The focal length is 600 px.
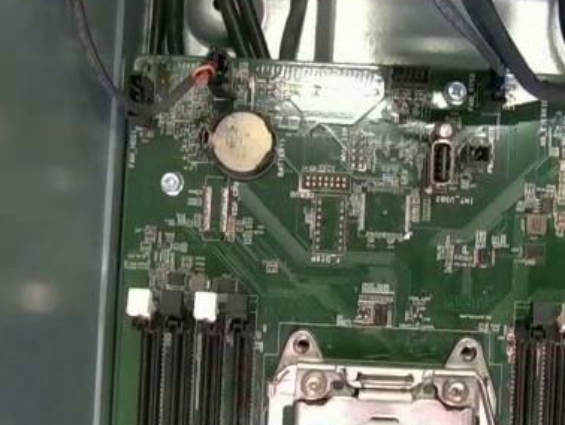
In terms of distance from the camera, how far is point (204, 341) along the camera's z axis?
0.196 metres

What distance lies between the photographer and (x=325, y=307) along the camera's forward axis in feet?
0.646

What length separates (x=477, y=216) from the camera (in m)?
0.196

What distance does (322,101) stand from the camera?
206 mm

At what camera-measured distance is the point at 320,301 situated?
19.7 cm

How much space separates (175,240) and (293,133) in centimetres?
5.4

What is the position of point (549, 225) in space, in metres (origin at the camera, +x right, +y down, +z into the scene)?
(0.090, 0.004, 0.193)

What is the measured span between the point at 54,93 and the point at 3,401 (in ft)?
0.260

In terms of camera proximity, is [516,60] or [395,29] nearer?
[516,60]

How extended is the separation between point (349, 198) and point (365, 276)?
0.027m

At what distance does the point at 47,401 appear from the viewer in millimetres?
162

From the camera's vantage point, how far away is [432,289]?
0.637 feet

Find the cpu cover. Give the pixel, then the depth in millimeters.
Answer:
[375,416], 184 millimeters

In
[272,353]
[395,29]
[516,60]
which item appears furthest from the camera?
[395,29]

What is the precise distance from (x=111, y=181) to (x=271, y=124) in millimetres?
56

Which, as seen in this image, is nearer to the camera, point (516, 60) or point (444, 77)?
point (516, 60)

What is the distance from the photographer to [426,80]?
0.201 meters

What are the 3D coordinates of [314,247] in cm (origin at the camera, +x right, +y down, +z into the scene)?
(1.1, 1.2, 20.0)
